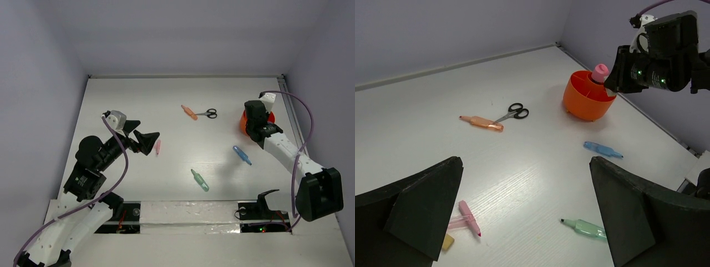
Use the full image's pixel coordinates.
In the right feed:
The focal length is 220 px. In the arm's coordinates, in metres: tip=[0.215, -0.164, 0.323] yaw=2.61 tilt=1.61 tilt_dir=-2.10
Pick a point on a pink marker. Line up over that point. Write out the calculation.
Pink marker: at (469, 217)
Where the gripper would land: (492, 261)
Offset right in the picture ≈ -0.053 m
Offset up in the picture ≈ 0.067 m
Picture right, in the arm's axes = (cos(yaw), sin(yaw)) = (cos(2.61), sin(2.61)) = (-0.862, 0.507)
Picture up, in the arm's axes = (-sin(yaw), cos(yaw)) = (-0.507, -0.862)
Move = offset right × picture right + offset up × picture up = -0.053 × (-0.862, 0.507) + 0.067 × (-0.507, -0.862) = (0.012, -0.085) m
Goal = tip + move = (0.215, -0.164) + (0.012, -0.085) = (0.227, -0.249) m
Distance to move = √(0.012² + (-0.085)²) = 0.086 m
Lined up to begin with (within 0.02 m)? 0.086 ≥ 0.02, so no
